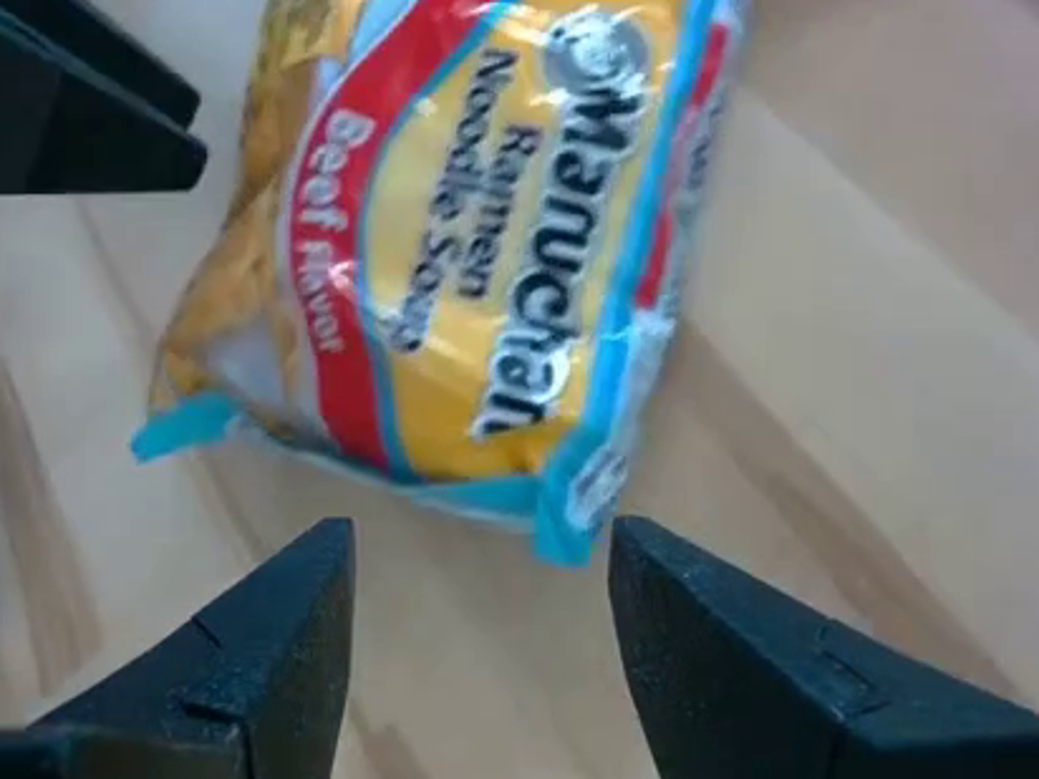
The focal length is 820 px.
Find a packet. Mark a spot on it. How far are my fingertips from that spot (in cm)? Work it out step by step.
Where the fingertips would meet: pixel (501, 562), depth: about 10.9 cm
Packet: pixel (467, 250), depth: about 16.5 cm
Forward = object depth - fingertip depth = 16.5 - 10.9 = 5.6 cm
Right of the fingertips: about -0.1 cm
Down from the fingertips: about -5.3 cm
Total distance = sqrt(forward^2 + right^2 + down^2) = sqrt(5.6^2 + (-0.1)^2 + (-5.3)^2) = 7.7 cm
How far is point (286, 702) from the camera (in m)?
0.07
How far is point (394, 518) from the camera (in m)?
0.20
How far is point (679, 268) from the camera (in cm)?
17.5
